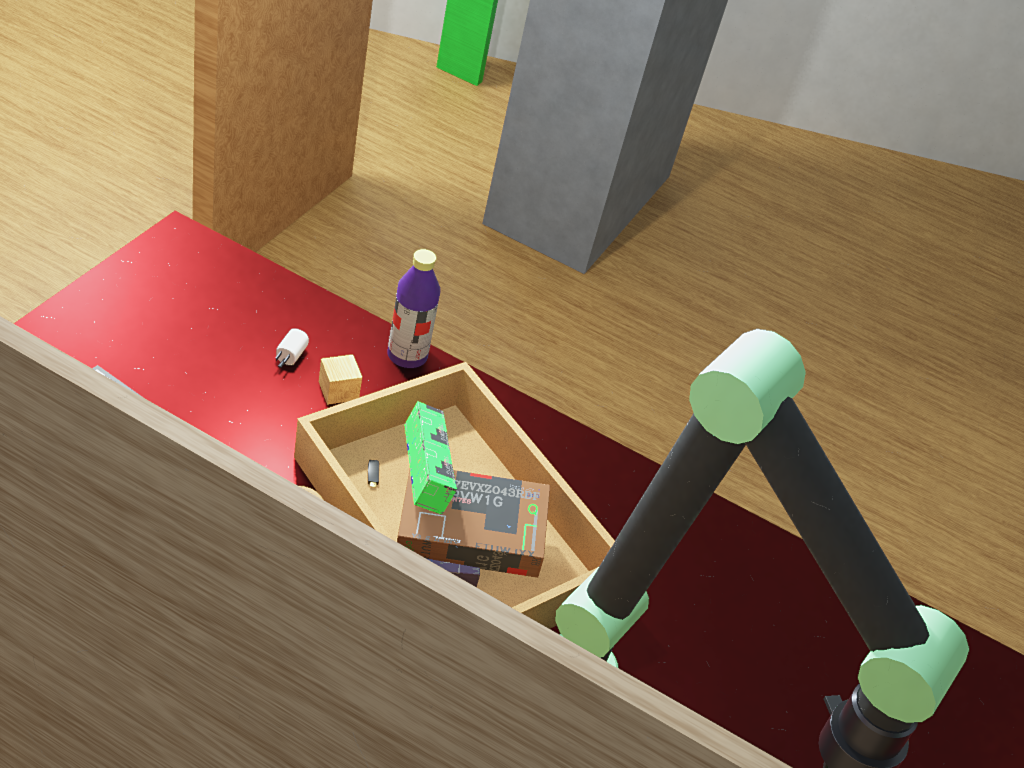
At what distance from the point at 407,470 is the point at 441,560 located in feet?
0.576

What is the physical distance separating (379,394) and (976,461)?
6.102 feet

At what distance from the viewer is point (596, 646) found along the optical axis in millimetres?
1371

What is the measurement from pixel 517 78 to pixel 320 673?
7.200ft

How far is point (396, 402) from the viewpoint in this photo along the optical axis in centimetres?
169.5

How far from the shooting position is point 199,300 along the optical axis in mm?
1841

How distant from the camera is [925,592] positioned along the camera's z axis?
2.679 metres

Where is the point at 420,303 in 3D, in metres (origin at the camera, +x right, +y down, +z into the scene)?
(-0.126, -0.111, 1.736)

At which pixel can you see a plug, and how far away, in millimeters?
[291,347], 1763 millimeters

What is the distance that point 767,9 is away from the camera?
369.4cm

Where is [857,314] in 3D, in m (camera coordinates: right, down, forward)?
(0.914, -0.184, 3.324)

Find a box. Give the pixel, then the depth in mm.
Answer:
[482,525], 1540 mm

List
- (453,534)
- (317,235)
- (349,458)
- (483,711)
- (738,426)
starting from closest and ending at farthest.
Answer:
(483,711), (738,426), (453,534), (349,458), (317,235)

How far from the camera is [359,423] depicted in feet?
5.506

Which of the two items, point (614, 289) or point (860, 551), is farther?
point (614, 289)

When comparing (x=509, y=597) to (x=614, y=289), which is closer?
(x=509, y=597)

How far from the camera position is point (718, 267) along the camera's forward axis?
3356 mm

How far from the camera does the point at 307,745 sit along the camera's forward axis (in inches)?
43.28

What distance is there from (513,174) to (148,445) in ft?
7.527
